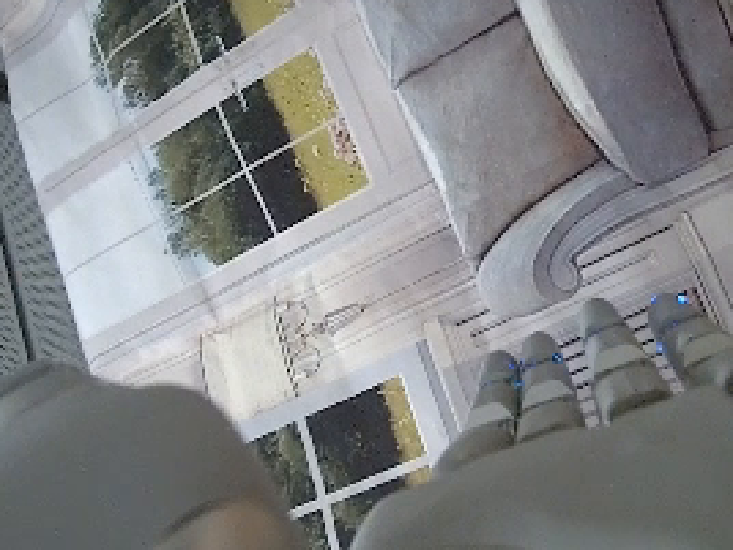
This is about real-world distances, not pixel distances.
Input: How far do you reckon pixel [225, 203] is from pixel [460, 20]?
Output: Roughly 325mm
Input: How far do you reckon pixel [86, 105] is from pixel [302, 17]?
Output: Roughly 305mm
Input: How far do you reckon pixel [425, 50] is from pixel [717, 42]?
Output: Roughly 286mm
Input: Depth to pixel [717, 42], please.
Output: Roughly 530mm
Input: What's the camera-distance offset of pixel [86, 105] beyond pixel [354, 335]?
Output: Roughly 133mm
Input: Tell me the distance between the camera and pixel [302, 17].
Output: Roughly 677mm
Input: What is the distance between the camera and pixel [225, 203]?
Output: Roughly 732mm
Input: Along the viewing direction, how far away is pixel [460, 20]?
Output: Roughly 613mm
